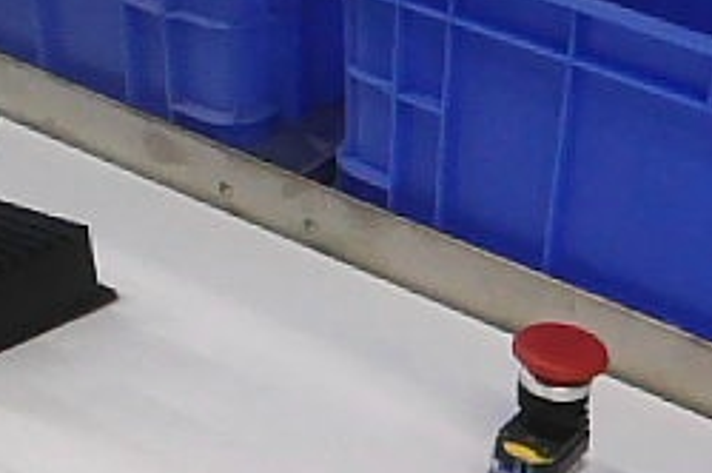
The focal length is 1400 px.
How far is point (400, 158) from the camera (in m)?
0.71
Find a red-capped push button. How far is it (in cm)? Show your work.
Location: (559, 354)
Endpoints: (512, 348), (608, 362)
Span in pixels = √((608 - 512)² + (362 - 348)²) = 97 px
Real span ≈ 3.8 cm
Depth = focal length · real span / span in pixels = 1400 · 3.8 / 97 = 54.8 cm
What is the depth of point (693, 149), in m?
0.62
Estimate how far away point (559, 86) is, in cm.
63.7
